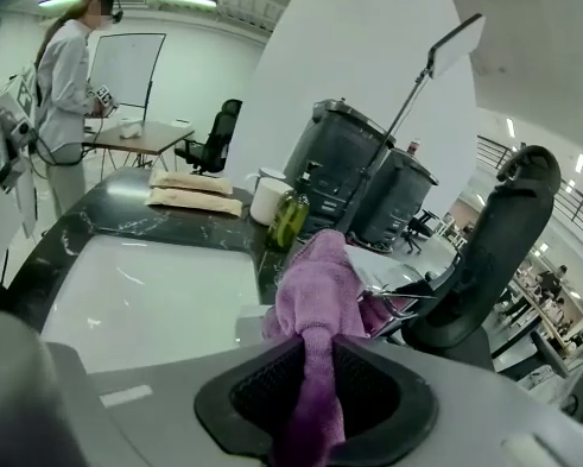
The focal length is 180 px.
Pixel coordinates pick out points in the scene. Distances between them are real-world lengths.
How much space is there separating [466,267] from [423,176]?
1.277 meters

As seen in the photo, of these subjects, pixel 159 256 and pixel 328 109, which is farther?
pixel 328 109

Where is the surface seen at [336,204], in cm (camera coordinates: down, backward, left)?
(-20.7, -124.8, -31.8)

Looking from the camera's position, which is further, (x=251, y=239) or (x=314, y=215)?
(x=314, y=215)

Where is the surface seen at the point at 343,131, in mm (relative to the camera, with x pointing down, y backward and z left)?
(-626, -990, -300)

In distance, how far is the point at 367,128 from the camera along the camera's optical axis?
0.960 meters

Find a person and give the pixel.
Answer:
(67, 79)

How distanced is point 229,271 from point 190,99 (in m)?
3.966

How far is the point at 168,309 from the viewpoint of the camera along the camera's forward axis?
21.5cm

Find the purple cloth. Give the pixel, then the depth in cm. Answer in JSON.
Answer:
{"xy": [317, 303], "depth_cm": 10.6}

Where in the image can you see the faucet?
(400, 294)

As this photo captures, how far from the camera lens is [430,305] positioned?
51.9 centimetres

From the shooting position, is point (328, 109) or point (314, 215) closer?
point (328, 109)

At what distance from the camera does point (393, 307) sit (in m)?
0.113

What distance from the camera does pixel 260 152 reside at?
0.858 metres

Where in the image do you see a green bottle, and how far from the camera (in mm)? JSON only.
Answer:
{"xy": [290, 219], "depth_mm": 339}

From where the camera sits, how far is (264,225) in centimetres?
43.5

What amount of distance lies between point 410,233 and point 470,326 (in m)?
2.773

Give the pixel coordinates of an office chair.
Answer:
(493,257)

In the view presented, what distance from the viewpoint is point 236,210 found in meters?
0.426

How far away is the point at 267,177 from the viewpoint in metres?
0.440

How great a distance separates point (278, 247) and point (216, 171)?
2.077 m
